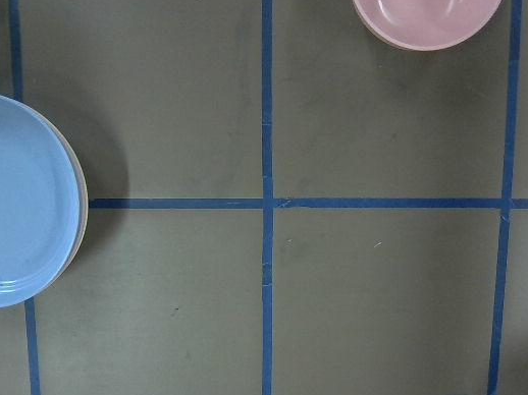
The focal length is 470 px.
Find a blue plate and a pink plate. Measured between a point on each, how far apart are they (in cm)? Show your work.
Blue plate: at (7, 193), depth ≈ 46.7 cm
Pink plate: at (421, 22), depth ≈ 44.2 cm
Offset in the image plane ≈ 43.0 cm
Depth offset = 46.7 - 44.2 = 2.5 cm
Straight-line distance = sqrt(offset in the image plane^2 + depth offset^2) = sqrt(43.0^2 + 2.5^2) = 43.1 cm
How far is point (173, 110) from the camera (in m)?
0.463
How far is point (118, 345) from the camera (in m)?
0.495
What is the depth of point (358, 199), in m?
0.473
